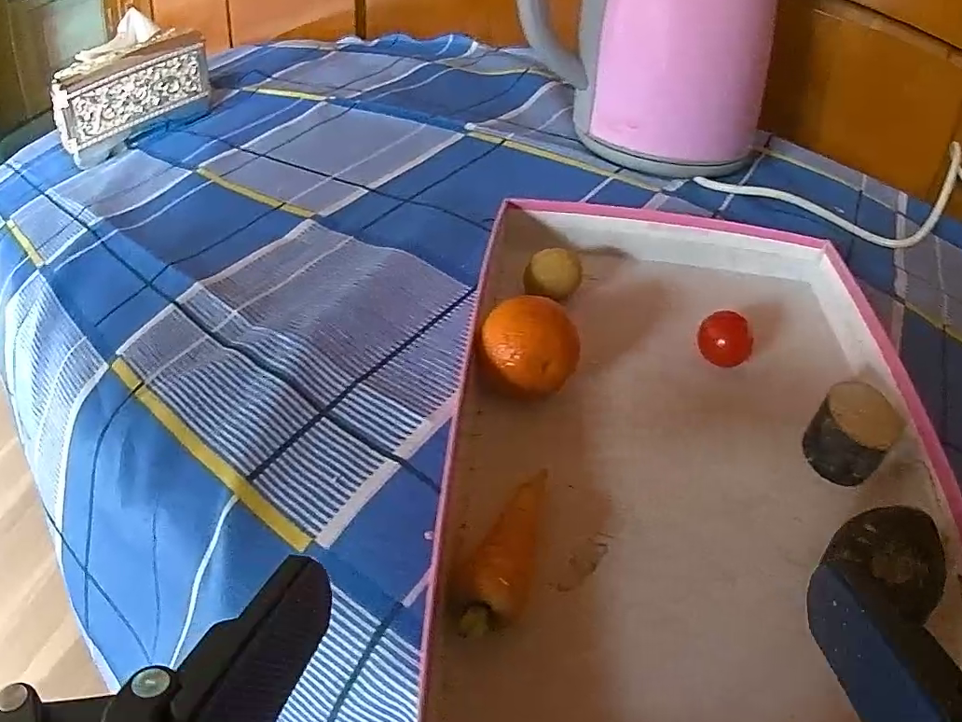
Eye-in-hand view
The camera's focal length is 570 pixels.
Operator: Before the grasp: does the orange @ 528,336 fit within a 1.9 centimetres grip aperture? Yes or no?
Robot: No
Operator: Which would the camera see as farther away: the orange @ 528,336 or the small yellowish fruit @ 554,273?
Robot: The small yellowish fruit
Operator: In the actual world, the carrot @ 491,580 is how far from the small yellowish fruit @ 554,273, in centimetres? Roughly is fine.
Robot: 15 centimetres
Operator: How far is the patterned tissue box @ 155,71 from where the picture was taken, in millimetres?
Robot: 388 millimetres
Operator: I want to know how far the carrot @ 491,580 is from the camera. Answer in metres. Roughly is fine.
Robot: 0.15 metres
